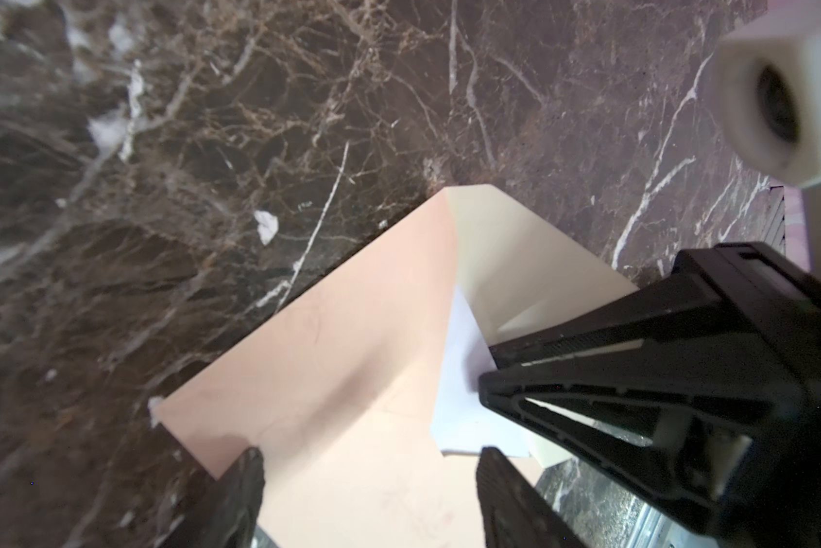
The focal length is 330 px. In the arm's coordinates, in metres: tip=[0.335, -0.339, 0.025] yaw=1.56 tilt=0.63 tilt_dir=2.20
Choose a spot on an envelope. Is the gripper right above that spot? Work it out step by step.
Envelope: at (324, 389)
Where the gripper would land: (337, 434)
Offset right in the image: about -0.005 m
Offset up in the image: about 0.016 m
Image right, in the arm's axes = (cos(yaw), sin(yaw)) = (cos(1.56), sin(1.56)) = (0.011, 1.000)
Image up, in the arm's axes = (-sin(yaw), cos(yaw)) = (-1.000, 0.011)
Move = offset right * image right + offset up * image up = -0.005 * (0.011, 1.000) + 0.016 * (-1.000, 0.011) = (-0.016, -0.005) m
Goal = tip + move = (0.335, -0.339) + (-0.016, -0.005) = (0.319, -0.344) m
Length of the move = sqrt((-0.016)^2 + (-0.005)^2) = 0.017 m
Lined up (within 0.02 m)? 0.017 < 0.02, so yes
